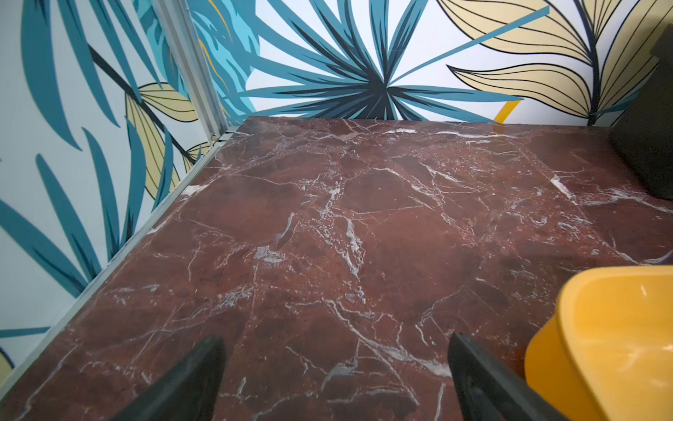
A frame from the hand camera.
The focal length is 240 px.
Q: Estimate the camera's range to the surface at column 589, row 261.
A: Looking through the camera, the surface at column 589, row 261 is about 8.4 in away.
Q: Which lies at a shorter distance from the camera: the surface at column 479, row 101 or the surface at column 249, row 169?
A: Of the surface at column 479, row 101 and the surface at column 249, row 169, the one in front from the camera's view is the surface at column 249, row 169.
Q: Tell me how far into the scene the surface at column 459, row 81 sits, measured from the camera.
A: The camera is separated from the surface at column 459, row 81 by 14.8 in.
Q: How far off is the surface at column 479, row 101 from the surface at column 610, row 368?
A: Straight-line distance, the surface at column 610, row 368 to the surface at column 479, row 101: 14.3 in.
Q: Which of these is closer to the viewer: the surface at column 218, row 325 or the surface at column 209, row 366?
A: The surface at column 218, row 325 and the surface at column 209, row 366 differ in depth, and the closer of them is the surface at column 209, row 366.
